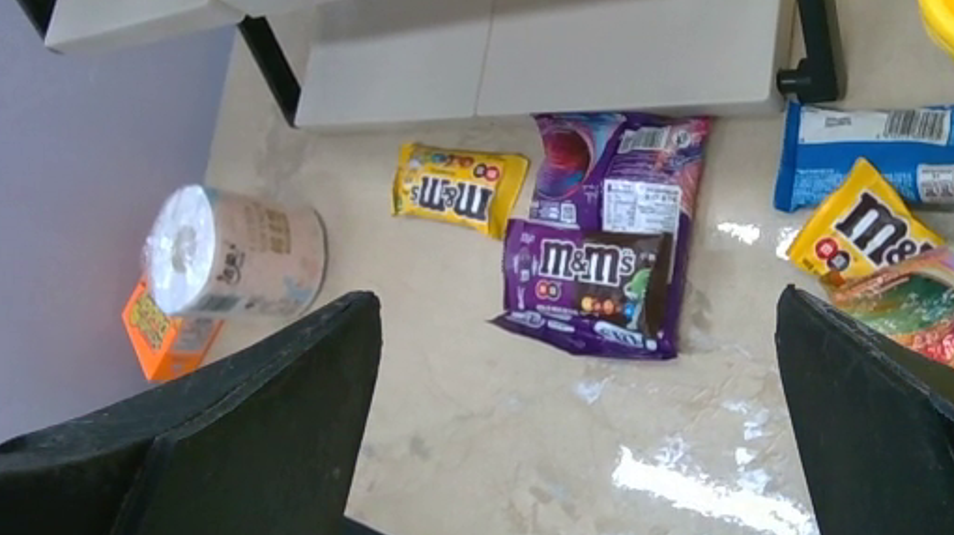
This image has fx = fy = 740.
**Question:** fingertips past the blue packet after moving the gripper 3.7 in forward? Answer yes or no.
**Answer:** no

**Question:** Assuming the gripper stays put, which way should the blue packet be moved to align with it? Answer left or right.
**Answer:** left

